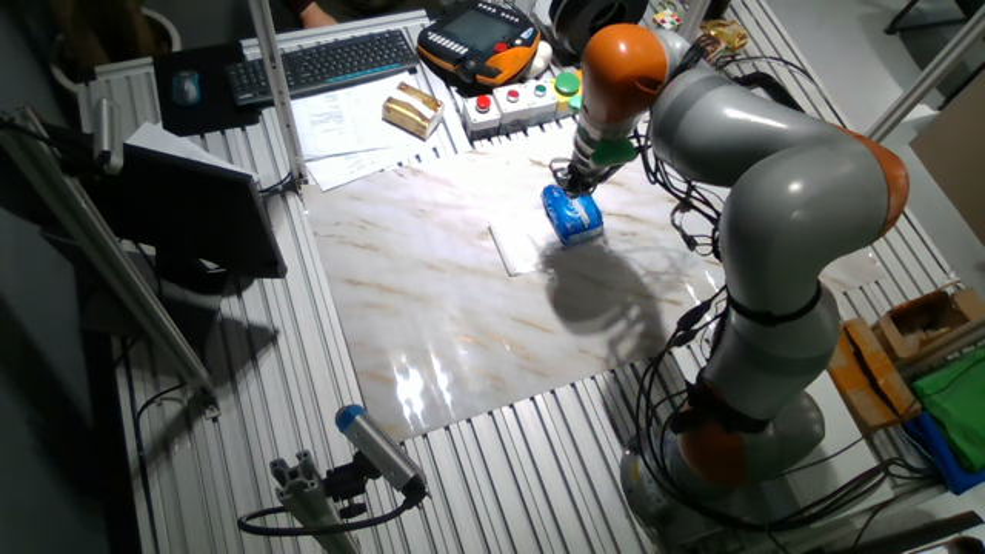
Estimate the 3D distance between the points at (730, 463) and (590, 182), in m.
0.635
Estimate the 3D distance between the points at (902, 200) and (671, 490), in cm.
61.2
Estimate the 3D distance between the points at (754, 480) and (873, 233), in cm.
38.9
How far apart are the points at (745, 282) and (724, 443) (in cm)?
25.9
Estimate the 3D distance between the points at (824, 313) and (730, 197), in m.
0.189
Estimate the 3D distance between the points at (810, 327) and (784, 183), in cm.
19.2
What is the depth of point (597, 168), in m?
1.263
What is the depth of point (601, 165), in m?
1.255
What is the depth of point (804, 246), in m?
0.741
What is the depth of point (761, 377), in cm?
88.6
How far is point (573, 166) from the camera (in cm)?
130.5
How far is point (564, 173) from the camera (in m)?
1.309
